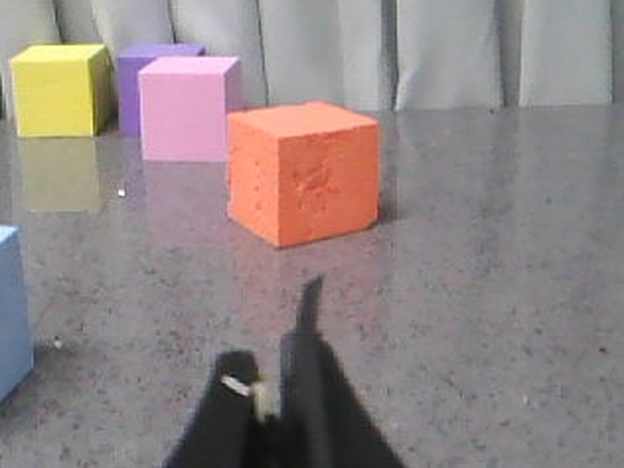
The spot at pixel (257, 370) appears at a camera distance of 106 mm.
With the spot at pixel (149, 449) set to zero depth, the spot at pixel (202, 105) sits at 304 mm.
Looking at the spot at pixel (78, 435) and the spot at pixel (589, 328), the camera sits closer to the spot at pixel (78, 435).
Looking through the camera, the spot at pixel (378, 8) is about 758 mm away.
The z-distance from the camera to the spot at pixel (283, 384) is 107 mm.
